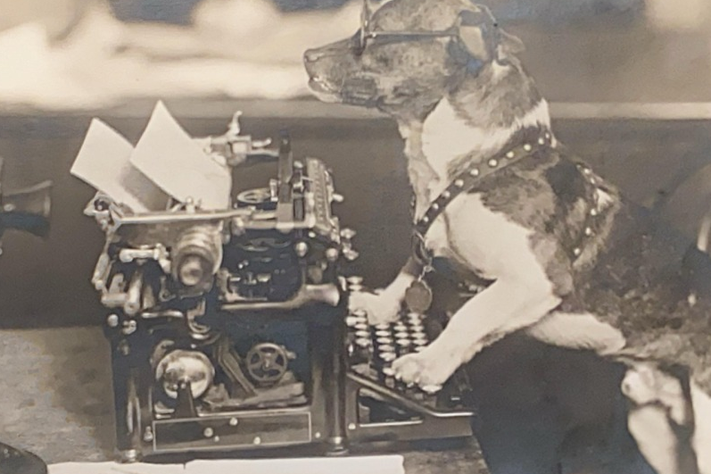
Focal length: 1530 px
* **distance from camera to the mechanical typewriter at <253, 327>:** 1075 mm
